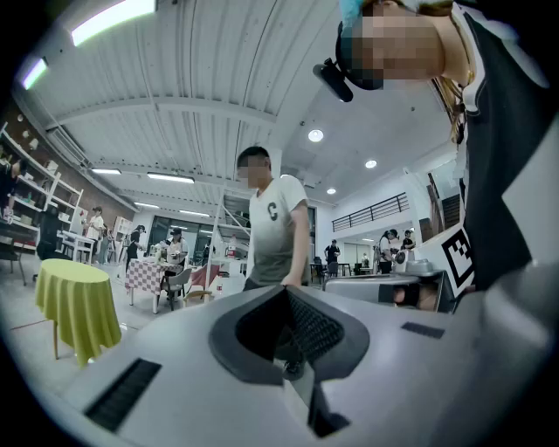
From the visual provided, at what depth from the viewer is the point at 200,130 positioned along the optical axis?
1.72 meters

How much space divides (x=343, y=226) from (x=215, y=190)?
710.5 centimetres

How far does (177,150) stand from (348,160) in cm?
573.9

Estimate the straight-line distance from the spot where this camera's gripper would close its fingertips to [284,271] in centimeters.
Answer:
56.2

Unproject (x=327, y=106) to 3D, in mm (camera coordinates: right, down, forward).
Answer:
(1278, -3229, 2904)

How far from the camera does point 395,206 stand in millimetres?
4875

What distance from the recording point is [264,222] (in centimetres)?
71.8

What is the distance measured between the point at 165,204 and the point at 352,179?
8.47 m

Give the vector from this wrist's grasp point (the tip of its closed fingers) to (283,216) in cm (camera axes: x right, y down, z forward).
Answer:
(0.3, -8.5, 56.9)

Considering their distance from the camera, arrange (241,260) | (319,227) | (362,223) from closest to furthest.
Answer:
(241,260)
(362,223)
(319,227)

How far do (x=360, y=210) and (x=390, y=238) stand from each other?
4472 mm

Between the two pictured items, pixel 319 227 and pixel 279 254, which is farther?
pixel 319 227

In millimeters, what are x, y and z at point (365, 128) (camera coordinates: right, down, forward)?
(2752, -3065, 3374)

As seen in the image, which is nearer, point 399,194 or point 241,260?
point 241,260

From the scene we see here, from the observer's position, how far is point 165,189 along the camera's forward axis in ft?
11.18

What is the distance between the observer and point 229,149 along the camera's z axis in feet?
7.16

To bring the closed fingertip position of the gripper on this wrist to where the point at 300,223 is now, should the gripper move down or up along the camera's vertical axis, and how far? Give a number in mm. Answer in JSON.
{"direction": "up", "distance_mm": 49}

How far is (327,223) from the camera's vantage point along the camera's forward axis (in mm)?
8280

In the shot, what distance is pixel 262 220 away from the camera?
2.386 feet

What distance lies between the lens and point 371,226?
19.553 feet

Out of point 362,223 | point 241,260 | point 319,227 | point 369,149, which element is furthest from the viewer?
point 319,227

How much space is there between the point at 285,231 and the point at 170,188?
178.44 inches

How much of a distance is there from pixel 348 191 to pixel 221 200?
7.51 m

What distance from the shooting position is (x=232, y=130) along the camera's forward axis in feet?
5.87

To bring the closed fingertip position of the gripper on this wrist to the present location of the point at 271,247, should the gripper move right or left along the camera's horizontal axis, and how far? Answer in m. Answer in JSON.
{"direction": "left", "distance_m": 0.060}

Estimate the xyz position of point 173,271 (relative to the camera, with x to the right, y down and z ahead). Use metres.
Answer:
(-1.917, 0.871, 1.897)
